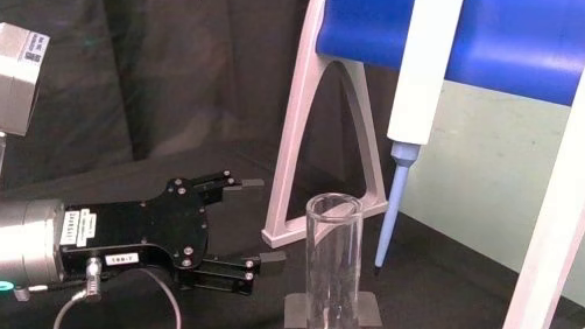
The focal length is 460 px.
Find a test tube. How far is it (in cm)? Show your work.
Location: (340, 230)
Edges: (307, 297), (357, 296)
Apparent size = √((357 − 307)² + (297 − 296)²) = 50 px
True size ≈ 1.5 cm
Depth = focal length × true size ÷ apparent size = 460 × 1.5 ÷ 50 = 13.8 cm
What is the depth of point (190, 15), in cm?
71.5
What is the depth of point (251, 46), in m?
0.776
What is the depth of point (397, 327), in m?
0.394
